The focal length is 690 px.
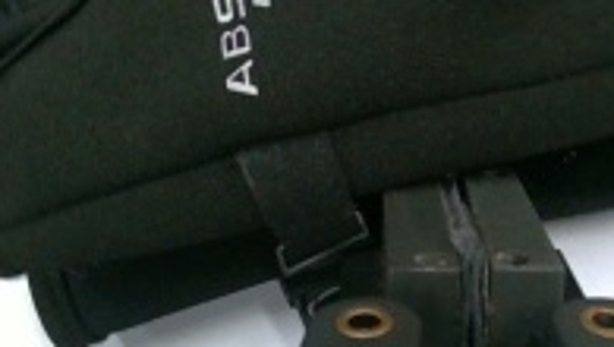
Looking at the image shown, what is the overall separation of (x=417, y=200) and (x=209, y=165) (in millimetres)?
29

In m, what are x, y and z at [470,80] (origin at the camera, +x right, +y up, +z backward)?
(0.022, 0.013, -0.092)

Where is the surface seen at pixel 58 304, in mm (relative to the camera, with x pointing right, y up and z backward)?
(-39, -21, -115)

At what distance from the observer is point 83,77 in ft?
0.326

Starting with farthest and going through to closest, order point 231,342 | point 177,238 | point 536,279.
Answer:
point 231,342, point 177,238, point 536,279

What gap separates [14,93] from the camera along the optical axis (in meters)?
0.102

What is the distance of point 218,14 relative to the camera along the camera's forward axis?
9.7 centimetres

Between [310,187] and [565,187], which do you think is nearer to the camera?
[310,187]

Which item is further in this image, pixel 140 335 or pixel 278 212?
pixel 140 335

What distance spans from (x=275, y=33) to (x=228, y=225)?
0.034 metres

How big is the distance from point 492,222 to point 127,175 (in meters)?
0.049

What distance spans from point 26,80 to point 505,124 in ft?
0.223

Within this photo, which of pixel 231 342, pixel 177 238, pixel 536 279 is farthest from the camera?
pixel 231 342

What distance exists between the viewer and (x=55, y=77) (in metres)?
0.101

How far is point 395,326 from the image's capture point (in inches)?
2.79

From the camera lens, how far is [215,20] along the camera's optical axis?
0.097 metres

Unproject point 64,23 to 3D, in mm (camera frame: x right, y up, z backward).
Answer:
(-38, 24, -113)

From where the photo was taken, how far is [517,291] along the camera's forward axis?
3.00 inches

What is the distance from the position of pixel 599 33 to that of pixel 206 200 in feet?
0.193

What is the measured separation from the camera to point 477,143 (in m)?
0.092

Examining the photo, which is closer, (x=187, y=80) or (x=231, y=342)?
(x=187, y=80)

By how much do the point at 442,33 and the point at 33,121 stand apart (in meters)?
0.058

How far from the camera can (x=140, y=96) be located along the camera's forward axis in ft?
0.315
